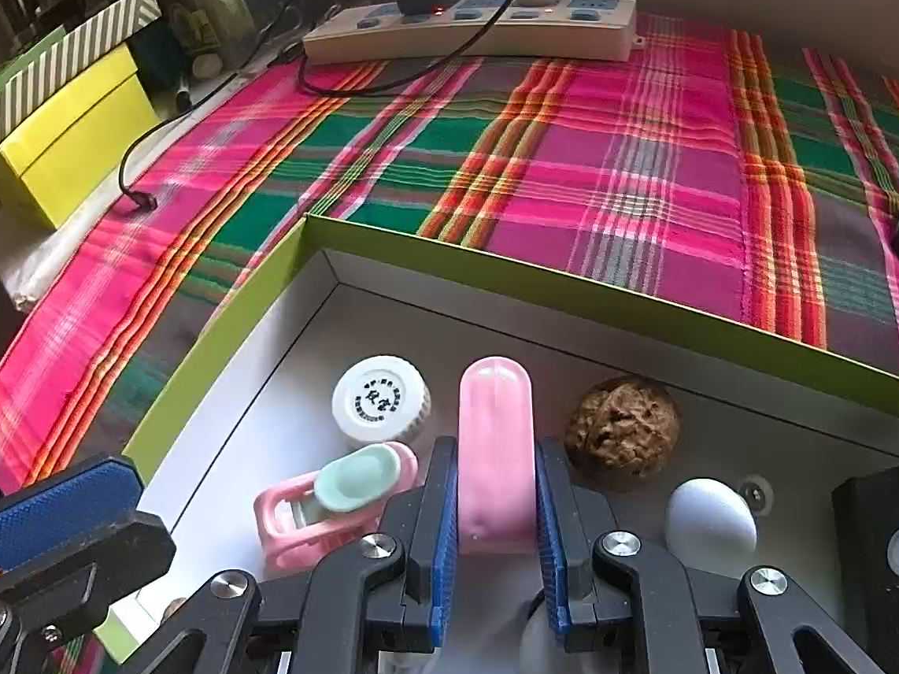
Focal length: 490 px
Please compare the pink clip at column 496, row 398 and the box at column 242, row 419 and say which is nearer to the camera. Checking the pink clip at column 496, row 398 against the box at column 242, row 419, the one with less depth is the pink clip.
Could you tell me the width of the pink clip at column 496, row 398? A gripper closing on the pink clip at column 496, row 398 needs an opening of about 0.017 metres.
